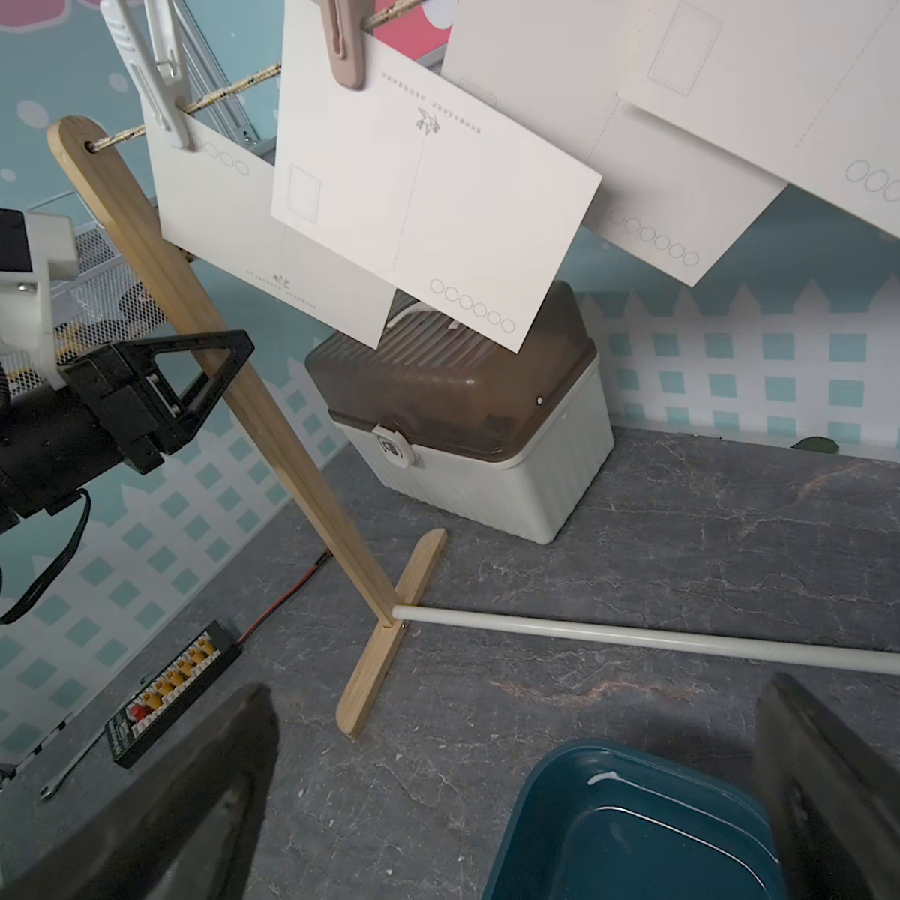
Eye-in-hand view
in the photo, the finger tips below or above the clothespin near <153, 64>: Below.
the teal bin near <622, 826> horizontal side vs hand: Right.
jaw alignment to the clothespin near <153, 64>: 166 mm to the left, then 128 mm up.
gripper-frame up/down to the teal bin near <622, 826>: 297 mm down.
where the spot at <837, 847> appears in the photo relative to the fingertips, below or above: Below.
